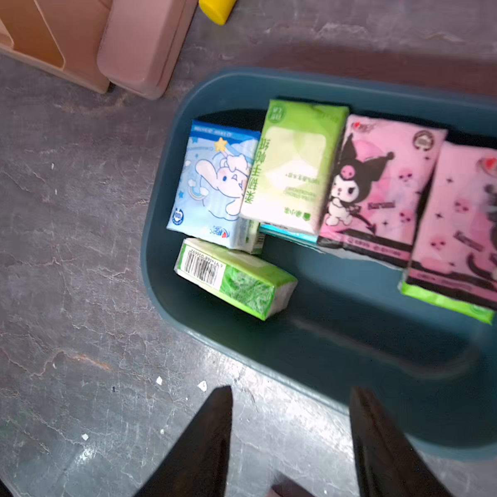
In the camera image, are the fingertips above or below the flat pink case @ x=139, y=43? below
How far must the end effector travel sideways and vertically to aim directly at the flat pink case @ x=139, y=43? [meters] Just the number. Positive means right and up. -0.136, +0.127
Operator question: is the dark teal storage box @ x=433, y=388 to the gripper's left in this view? nope
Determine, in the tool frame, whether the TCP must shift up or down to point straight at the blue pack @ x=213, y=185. up
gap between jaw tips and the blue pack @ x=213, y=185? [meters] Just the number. 0.133
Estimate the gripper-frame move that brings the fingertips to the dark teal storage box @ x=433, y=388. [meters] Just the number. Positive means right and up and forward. +0.094, -0.071, +0.061
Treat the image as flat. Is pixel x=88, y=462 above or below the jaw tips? below
